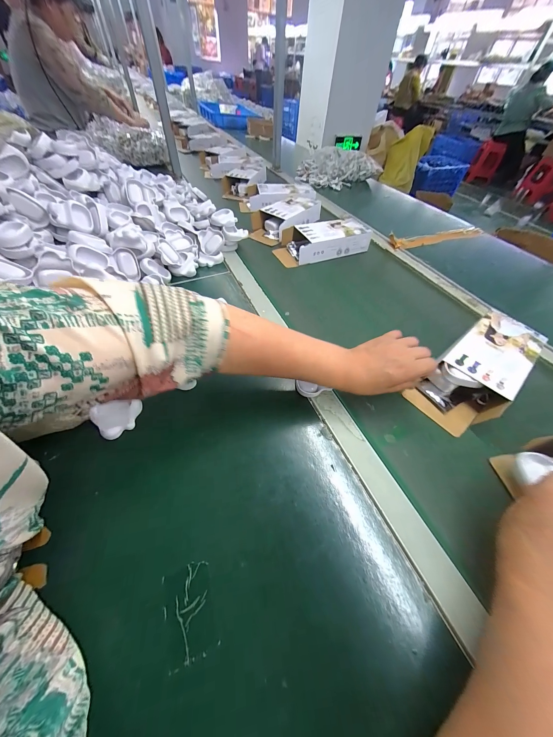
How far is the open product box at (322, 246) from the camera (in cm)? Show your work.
Edges: (272, 251), (372, 233)
True size: about 26.9 cm
Size in pixels = sqrt((372 - 272)^2 + (251 - 233)^2) = 102 px
Focal length: about 240 px
Distance = focal length * true size / size in pixels = 240 * 26.9 / 102 = 63.3 cm
